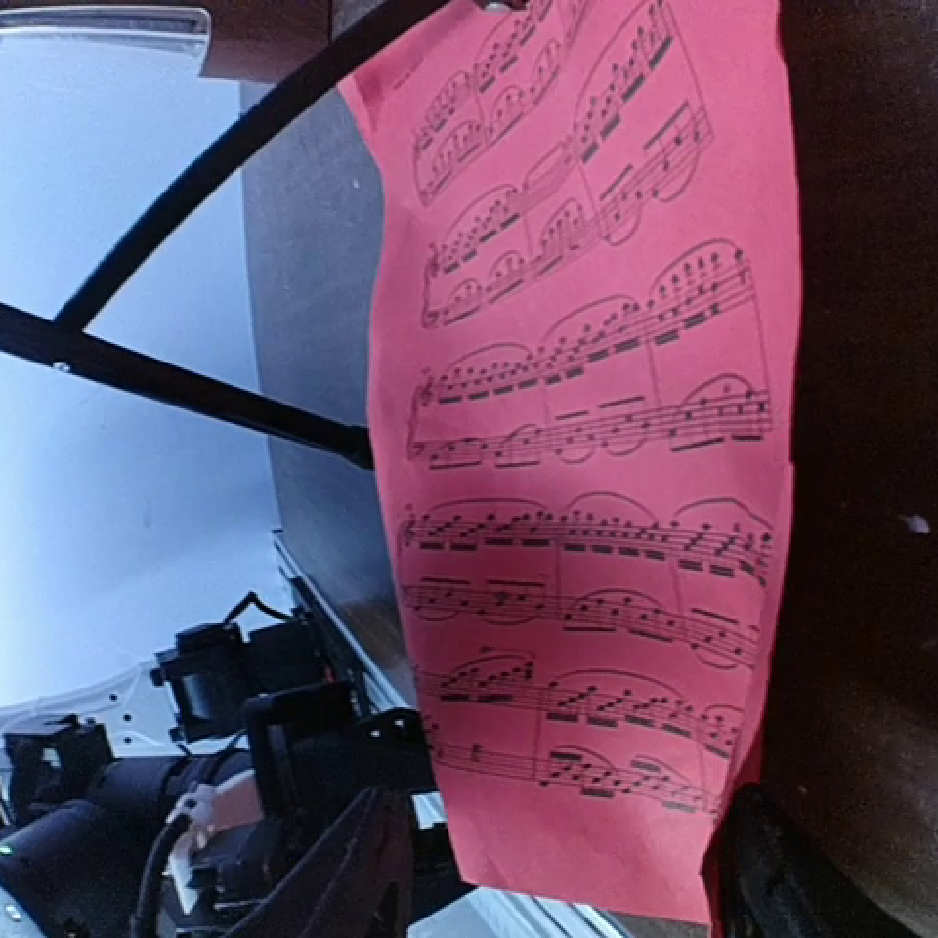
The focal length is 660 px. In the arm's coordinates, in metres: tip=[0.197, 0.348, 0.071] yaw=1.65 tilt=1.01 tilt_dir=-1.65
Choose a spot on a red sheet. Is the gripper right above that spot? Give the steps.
Red sheet: at (581, 491)
Going straight down, the gripper lands at: (799, 690)
Gap right in the picture ~ -0.062 m
Gap up in the picture ~ 0.027 m
Picture right, in the arm's axes = (cos(yaw), sin(yaw)) = (cos(1.65), sin(1.65)) = (-0.079, 0.997)
Picture up, in the arm's axes = (-sin(yaw), cos(yaw)) = (-0.997, -0.079)
Move = gap right * picture right + gap up * picture up = -0.062 * (-0.079, 0.997) + 0.027 * (-0.997, -0.079) = (-0.022, -0.064) m
Target = tip + move = (0.197, 0.348) + (-0.022, -0.064) = (0.175, 0.284) m
Distance to move = sqrt((-0.022)**2 + (-0.064)**2) = 0.068 m
Lined up (within 0.02 m)? 0.068 >= 0.02, so no
